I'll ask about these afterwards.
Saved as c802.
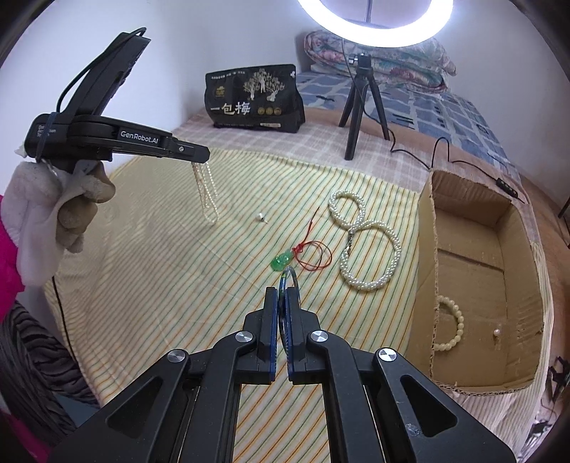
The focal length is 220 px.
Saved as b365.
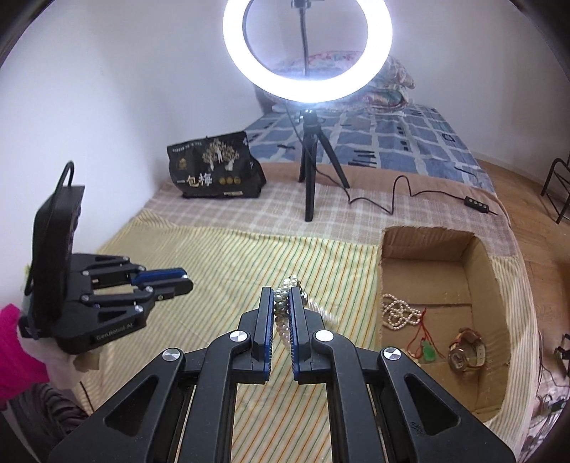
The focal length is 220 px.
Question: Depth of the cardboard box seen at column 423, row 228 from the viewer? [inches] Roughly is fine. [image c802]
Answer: Estimated at 9 inches.

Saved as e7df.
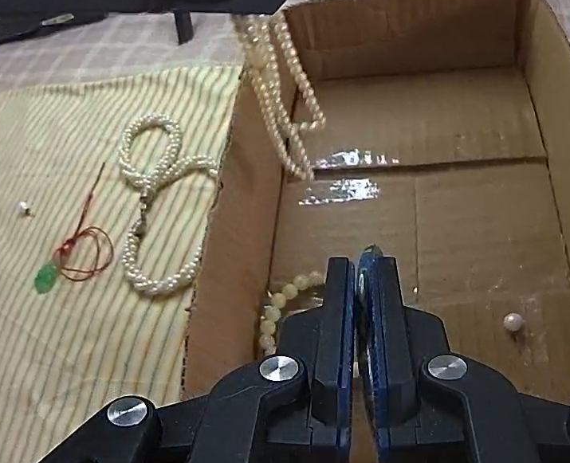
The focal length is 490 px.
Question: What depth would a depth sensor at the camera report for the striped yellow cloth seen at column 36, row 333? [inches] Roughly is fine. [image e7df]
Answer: I'd say 11 inches.

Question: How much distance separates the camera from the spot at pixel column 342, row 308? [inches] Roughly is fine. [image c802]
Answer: The camera is 8 inches from the spot at pixel column 342, row 308.

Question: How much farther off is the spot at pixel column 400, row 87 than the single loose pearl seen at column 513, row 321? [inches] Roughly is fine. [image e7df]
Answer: 4 inches farther.

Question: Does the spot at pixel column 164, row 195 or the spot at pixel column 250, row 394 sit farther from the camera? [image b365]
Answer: The spot at pixel column 164, row 195 is the more distant one.

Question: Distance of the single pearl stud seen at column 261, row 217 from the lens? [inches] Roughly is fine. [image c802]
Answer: It's 11 inches away.

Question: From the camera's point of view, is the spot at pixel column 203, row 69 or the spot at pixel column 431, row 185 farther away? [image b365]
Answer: The spot at pixel column 203, row 69.

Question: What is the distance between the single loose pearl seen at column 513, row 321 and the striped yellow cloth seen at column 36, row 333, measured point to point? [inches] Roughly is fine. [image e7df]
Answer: 11 inches or so.

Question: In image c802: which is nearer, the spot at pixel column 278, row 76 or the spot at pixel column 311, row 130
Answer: The spot at pixel column 278, row 76, by the look of it.

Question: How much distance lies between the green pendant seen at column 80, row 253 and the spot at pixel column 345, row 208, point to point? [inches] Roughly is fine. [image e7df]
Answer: Looks like 7 inches.

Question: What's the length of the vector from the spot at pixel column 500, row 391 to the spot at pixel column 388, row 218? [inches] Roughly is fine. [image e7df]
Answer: About 7 inches.

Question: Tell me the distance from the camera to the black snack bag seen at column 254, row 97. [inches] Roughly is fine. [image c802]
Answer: Somewhere near 16 inches.

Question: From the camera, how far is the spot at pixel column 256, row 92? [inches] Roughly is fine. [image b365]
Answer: Estimated at 38 inches.

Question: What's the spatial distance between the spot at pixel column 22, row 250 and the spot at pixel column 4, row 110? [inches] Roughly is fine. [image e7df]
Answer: roughly 7 inches

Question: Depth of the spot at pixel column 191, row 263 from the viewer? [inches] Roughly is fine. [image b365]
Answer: It's roughly 15 inches from the lens.

